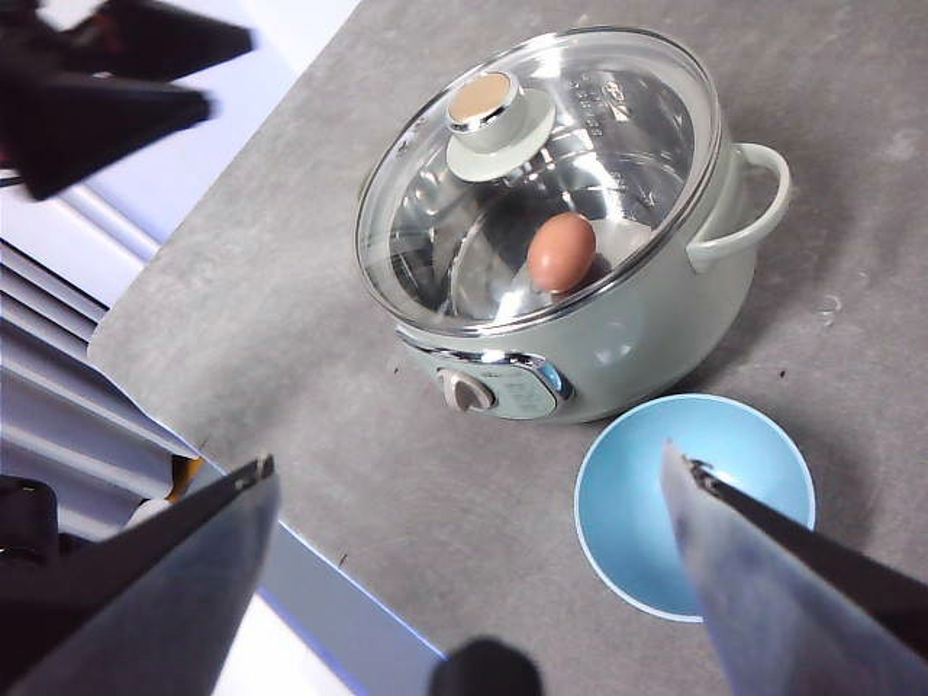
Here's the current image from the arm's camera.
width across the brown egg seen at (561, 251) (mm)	43
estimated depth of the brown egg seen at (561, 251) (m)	0.417
